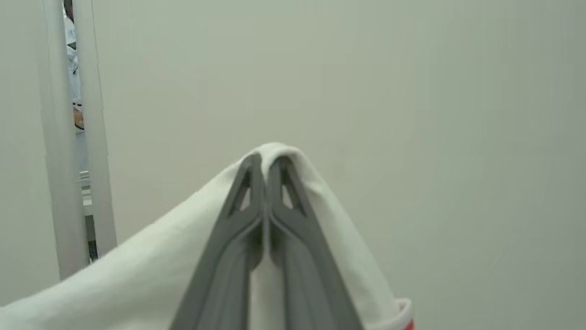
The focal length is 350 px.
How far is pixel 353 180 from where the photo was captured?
49.6 centimetres

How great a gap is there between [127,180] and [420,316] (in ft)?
1.438

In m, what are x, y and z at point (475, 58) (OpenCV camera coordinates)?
(0.249, -0.147, 0.501)

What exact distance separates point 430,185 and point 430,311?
16.8 centimetres

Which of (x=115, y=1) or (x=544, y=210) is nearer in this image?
(x=115, y=1)

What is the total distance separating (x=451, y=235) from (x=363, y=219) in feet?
0.395

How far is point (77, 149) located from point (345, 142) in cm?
38.1

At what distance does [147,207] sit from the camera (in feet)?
1.568

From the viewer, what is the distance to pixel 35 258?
0.466 m

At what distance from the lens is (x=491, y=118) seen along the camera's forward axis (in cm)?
50.6

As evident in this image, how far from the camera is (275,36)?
0.484 metres

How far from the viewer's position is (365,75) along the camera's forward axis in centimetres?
49.3

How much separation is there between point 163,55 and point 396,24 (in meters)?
0.329

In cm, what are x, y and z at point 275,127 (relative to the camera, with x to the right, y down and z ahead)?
(-2.4, -5.2, 48.8)

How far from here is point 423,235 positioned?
1.658ft

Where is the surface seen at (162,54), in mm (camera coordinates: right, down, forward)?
(-185, -157, 474)

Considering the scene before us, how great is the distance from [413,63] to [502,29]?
132mm

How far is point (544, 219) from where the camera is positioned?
516mm

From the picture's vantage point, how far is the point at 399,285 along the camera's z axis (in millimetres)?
505
